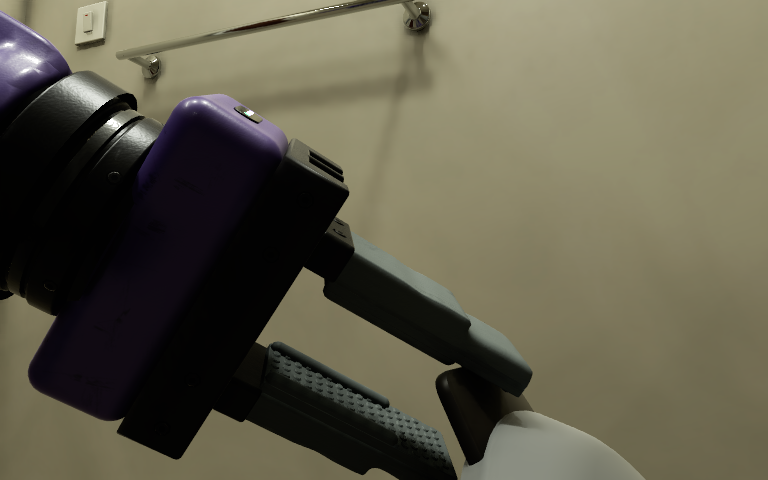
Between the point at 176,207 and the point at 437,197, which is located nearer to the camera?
the point at 176,207

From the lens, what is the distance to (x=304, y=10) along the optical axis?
40.60 inches

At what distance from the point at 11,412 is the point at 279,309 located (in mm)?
697

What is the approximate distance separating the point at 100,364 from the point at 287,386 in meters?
0.053

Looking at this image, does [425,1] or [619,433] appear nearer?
[619,433]

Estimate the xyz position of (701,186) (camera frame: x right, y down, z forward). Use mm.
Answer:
(413, -70, 745)

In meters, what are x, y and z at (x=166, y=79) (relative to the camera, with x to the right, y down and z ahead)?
(-0.435, -0.321, 1.147)

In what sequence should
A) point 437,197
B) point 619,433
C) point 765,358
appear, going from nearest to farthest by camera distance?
1. point 765,358
2. point 619,433
3. point 437,197

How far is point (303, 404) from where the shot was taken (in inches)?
7.07

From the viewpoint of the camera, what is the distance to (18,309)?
1241 mm

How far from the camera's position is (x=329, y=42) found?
3.287 ft

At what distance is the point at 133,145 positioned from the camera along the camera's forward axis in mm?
151

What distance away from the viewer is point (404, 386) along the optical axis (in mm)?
874

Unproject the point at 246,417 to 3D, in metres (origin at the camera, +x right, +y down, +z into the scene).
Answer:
(-0.043, 0.055, 0.177)

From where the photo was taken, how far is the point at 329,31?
100.5cm

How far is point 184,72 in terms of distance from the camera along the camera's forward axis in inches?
44.47

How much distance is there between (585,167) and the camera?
0.806 metres

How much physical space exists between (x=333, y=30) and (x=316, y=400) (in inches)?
36.33

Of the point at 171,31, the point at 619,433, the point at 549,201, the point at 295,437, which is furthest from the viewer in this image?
the point at 171,31

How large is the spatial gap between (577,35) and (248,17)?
1.981 ft

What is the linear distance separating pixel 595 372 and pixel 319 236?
707mm

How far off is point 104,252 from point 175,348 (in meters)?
0.033

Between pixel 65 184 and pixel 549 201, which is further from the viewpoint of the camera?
pixel 549 201
